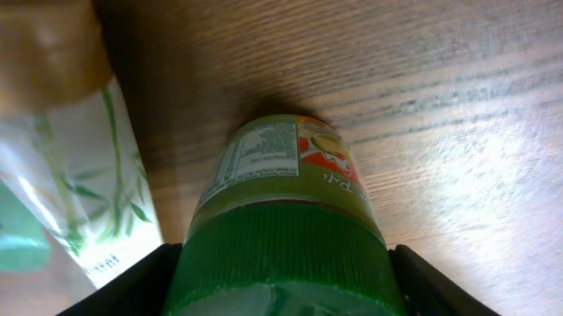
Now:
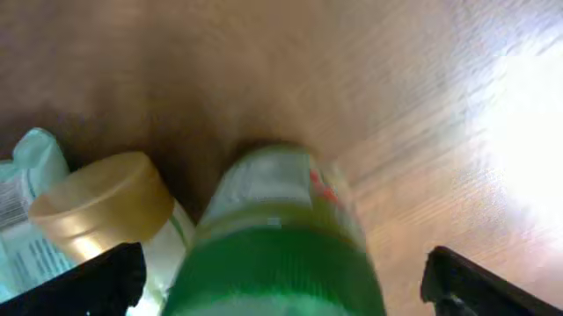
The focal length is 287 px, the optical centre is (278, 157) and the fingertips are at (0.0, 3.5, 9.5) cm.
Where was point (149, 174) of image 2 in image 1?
[90, 22]
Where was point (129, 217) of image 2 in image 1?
[42, 59]
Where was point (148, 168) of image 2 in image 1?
[90, 13]
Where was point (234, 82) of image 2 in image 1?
out of view
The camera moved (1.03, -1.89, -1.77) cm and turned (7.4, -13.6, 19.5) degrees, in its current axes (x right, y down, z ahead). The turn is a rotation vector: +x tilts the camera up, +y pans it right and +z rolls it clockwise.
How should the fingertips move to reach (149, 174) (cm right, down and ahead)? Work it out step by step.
Match in image 1: (90, 22)
Lens distortion: small
Without the rotation = (90, 22) rotated by (-7.4, 13.6, -19.5) degrees = (157, 126)
Disparity in y = 126 - 174 = -48 px
Pixels from centre = 126 - 157 = -31 px
Depth = (focal length * move down - pixels from centre * move ahead) / disparity = (287 * (-1.89) - (-31) * (-1.77)) / (-48) = (-542.43 - 54.87) / (-48) = -597.3 / (-48) = 12.4 cm
Right of the camera = (x - centre x) * depth / focal length = (149 - 278) * 12.4 / 287 = -5.6 cm
Down from the camera = (y - centre y) * depth / focal length = (174 - 157) * 12.4 / 287 = 0.7 cm
From the fingertips = (right, down, depth) - fingertips = (-5.6, 0.7, 12.4) - (0.0, 3.5, 9.5) = (-5.6, -2.8, 2.9) cm
Between the fingers? no
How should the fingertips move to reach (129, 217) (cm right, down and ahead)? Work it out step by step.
Match in image 1: (42, 59)
Lens distortion: small
Without the rotation = (42, 59) rotated by (-7.4, 13.6, -19.5) degrees = (131, 169)
Disparity in y = 169 - 217 = -48 px
Pixels from centre = 169 - 157 = 12 px
Depth = (focal length * move down - pixels from centre * move ahead) / disparity = (287 * (-1.89) - 12 * (-1.77)) / (-48) = (-542.43 - (-21.24)) / (-48) = -521.19 / (-48) = 10.9 cm
Right of the camera = (x - centre x) * depth / focal length = (129 - 278) * 10.9 / 287 = -5.7 cm
Down from the camera = (y - centre y) * depth / focal length = (217 - 157) * 10.9 / 287 = 2.3 cm
From the fingertips = (right, down, depth) - fingertips = (-5.7, 2.3, 10.9) - (0.0, 3.5, 9.5) = (-5.7, -1.2, 1.4) cm
Between the fingers? no
